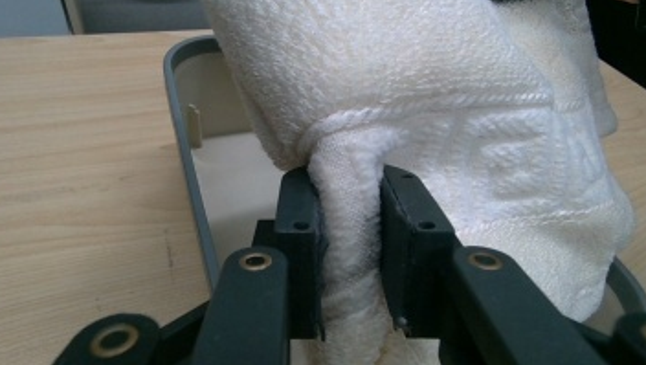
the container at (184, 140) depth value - 20 cm
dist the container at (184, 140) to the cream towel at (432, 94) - 14 cm
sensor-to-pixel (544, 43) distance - 16 cm
